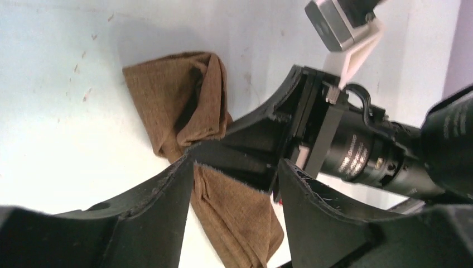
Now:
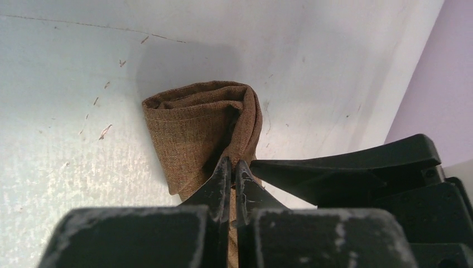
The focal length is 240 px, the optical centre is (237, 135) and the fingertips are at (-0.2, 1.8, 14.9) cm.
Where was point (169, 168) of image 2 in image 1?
[146, 123]
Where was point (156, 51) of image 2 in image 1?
[123, 27]
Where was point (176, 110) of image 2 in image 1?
[145, 65]
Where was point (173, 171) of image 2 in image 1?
[151, 126]
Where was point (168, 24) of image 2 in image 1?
[129, 4]
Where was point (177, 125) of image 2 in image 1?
[147, 80]
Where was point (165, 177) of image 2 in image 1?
[148, 136]
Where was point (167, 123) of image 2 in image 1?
[139, 78]
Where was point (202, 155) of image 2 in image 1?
[172, 109]
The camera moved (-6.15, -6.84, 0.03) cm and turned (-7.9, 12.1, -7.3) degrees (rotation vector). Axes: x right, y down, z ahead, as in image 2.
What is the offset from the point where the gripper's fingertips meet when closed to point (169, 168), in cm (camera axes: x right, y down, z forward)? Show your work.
In image 1: (146, 123)
Lens distortion: small
With the camera's turn undone = (146, 123) rotated by (7.9, -12.1, 7.3) degrees = (84, 69)
Disparity in y = 69 − 168 = -99 px
Pixels from centre = 69 − 135 = -66 px
Depth = (focal length × move down − pixels from centre × move ahead) ÷ disparity = (240 × (-6.84) − (-66) × 0.03) ÷ (-99) = (-1641.6 − (-1.98)) ÷ (-99) = -1639.62 ÷ (-99) = 16.6 cm
Right of the camera = (x − centre x) × depth ÷ focal length = (169 − 237) × 16.6 ÷ 240 = -4.7 cm
Down from the camera = (y − centre y) × depth ÷ focal length = (168 − 135) × 16.6 ÷ 240 = 2.3 cm
From the fingertips = (right, down, depth) − fingertips = (-4.7, 2.3, 16.6) − (-0.2, 1.8, 14.9) = (-4.5, 0.5, 1.7) cm
If I closed now, would that point be between the fingertips? maybe
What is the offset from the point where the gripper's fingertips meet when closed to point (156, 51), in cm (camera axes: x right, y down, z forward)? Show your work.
In image 1: (123, 27)
Lens distortion: small
With the camera's turn undone = (123, 27) rotated by (7.9, -12.1, 7.3) degrees = (60, -56)
Disparity in y = -56 − 51 = -107 px
Pixels from centre = -56 − 135 = -191 px
Depth = (focal length × move down − pixels from centre × move ahead) ÷ disparity = (240 × (-6.84) − (-191) × 0.03) ÷ (-107) = (-1641.6 − (-5.73)) ÷ (-107) = -1635.87 ÷ (-107) = 15.3 cm
Right of the camera = (x − centre x) × depth ÷ focal length = (156 − 237) × 15.3 ÷ 240 = -5.2 cm
Down from the camera = (y − centre y) × depth ÷ focal length = (51 − 135) × 15.3 ÷ 240 = -5.4 cm
From the fingertips = (right, down, depth) − fingertips = (-5.2, -5.4, 15.3) − (-0.2, 1.8, 14.9) = (-5.0, -7.2, 0.4) cm
If I closed now, would that point be between the fingertips? no
